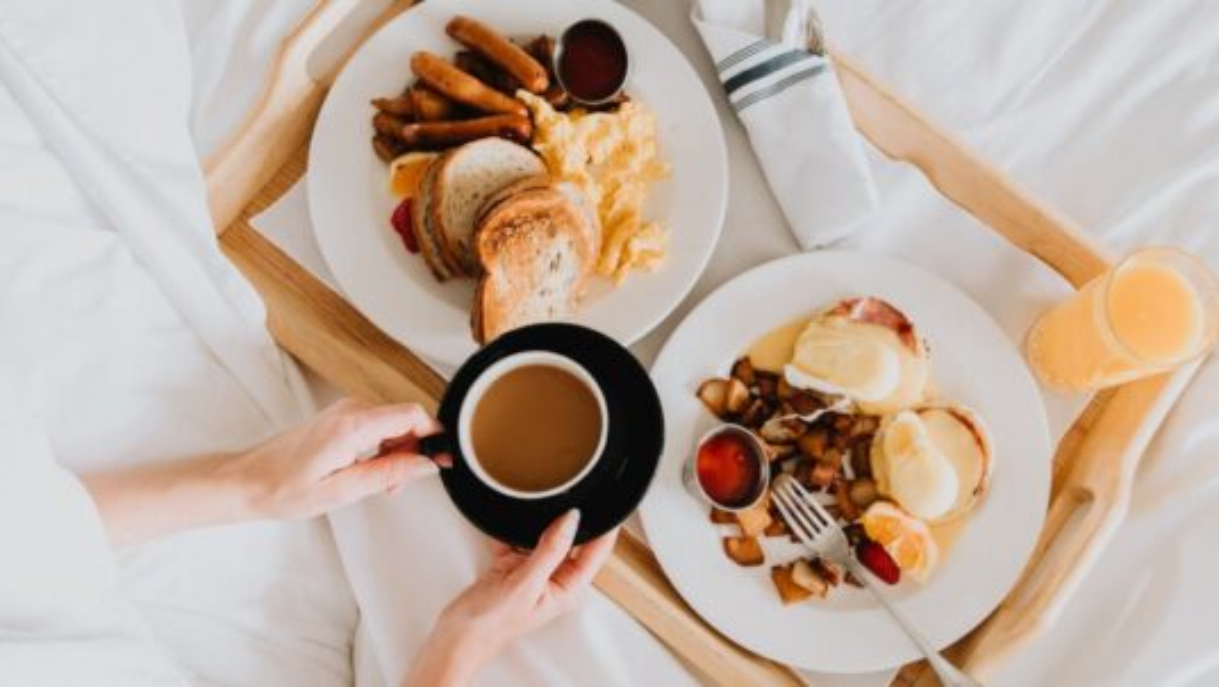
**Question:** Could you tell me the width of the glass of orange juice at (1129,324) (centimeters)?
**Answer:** 7.0 centimeters.

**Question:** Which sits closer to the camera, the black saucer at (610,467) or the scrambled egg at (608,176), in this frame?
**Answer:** The black saucer.

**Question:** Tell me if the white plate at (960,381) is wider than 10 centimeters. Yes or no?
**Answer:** Yes.

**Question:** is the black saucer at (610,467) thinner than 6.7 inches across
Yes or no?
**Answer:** Yes.

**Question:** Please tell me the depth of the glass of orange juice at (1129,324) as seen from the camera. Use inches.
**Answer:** 34.8 inches.

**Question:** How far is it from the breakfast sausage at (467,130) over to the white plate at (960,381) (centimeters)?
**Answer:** 36.4 centimeters.

